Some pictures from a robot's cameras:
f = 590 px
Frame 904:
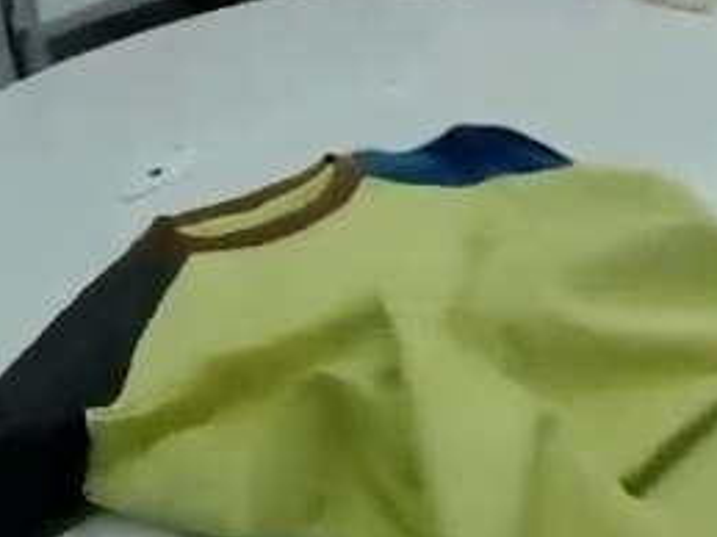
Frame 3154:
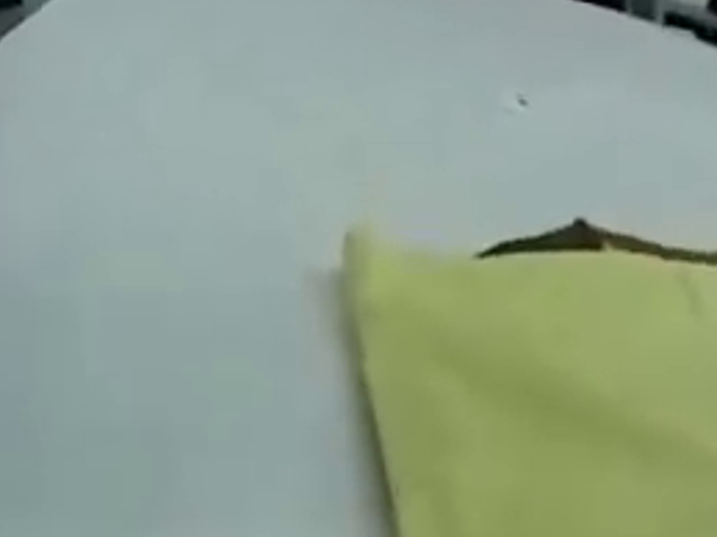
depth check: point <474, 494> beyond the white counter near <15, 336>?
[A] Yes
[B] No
[B] No
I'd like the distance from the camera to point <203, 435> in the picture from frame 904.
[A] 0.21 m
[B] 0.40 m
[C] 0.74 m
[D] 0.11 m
[A] 0.21 m
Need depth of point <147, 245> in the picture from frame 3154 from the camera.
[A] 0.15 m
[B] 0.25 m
[B] 0.25 m
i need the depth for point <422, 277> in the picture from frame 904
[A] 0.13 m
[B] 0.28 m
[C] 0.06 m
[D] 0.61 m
[B] 0.28 m
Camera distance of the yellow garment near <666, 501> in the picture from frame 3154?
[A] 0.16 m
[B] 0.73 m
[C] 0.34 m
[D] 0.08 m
[A] 0.16 m
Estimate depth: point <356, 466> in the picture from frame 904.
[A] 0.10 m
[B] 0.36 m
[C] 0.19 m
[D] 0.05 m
[C] 0.19 m
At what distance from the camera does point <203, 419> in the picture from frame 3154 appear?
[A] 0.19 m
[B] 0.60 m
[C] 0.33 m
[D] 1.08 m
[A] 0.19 m
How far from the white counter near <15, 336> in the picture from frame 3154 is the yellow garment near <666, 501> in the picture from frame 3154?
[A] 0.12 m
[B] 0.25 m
[B] 0.25 m
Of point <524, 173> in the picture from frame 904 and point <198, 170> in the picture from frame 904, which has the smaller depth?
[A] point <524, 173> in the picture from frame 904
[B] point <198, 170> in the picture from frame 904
[A] point <524, 173> in the picture from frame 904
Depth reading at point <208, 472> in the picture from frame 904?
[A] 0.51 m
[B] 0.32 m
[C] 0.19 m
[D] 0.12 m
[C] 0.19 m
